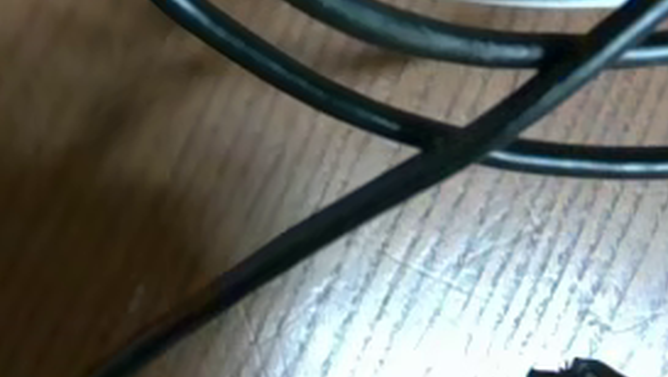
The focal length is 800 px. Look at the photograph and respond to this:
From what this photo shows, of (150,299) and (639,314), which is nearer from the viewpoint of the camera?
(150,299)

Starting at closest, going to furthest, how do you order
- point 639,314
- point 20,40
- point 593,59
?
point 593,59 < point 20,40 < point 639,314

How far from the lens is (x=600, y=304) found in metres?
0.163

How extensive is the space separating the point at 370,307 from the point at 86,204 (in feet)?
0.177

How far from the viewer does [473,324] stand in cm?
15.4

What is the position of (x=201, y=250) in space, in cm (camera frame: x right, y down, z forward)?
(-2.3, 1.1, 13.8)

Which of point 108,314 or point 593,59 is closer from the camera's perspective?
point 593,59

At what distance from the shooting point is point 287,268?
0.461 feet

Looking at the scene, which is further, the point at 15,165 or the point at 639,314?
the point at 639,314

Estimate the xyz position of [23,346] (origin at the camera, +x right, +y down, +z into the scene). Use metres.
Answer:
(-0.051, 0.026, 0.128)

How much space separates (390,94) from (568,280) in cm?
5.1

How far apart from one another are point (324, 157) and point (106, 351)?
50mm

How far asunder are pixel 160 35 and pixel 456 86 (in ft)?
0.184

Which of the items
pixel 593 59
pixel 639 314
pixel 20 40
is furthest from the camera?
pixel 639 314

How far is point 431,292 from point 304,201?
0.097 ft

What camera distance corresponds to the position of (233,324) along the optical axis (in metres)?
0.140

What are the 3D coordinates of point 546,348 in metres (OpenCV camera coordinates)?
(0.040, 0.030, 0.159)

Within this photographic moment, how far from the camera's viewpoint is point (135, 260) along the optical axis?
0.134 meters

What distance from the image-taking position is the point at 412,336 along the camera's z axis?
0.494ft

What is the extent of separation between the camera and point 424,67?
0.491 ft

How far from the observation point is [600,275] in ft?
0.534

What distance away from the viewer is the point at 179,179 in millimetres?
136
